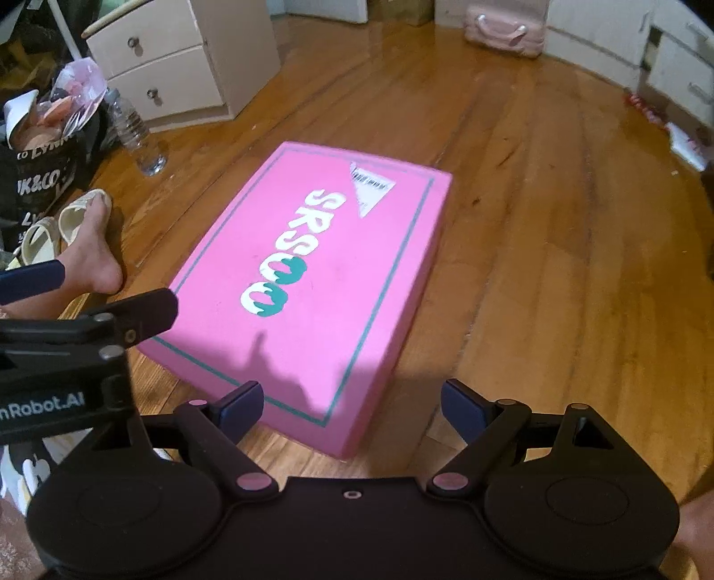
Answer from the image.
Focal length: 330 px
Measure the straight-line distance from the spot at (170, 385) to the spot at (100, 333). Give it in inches.
12.2
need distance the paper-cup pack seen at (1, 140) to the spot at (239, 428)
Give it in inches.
Paper-cup pack not found
At which pixel can you see any box, and how far away, in inches?
(312, 277), 10.3 inches
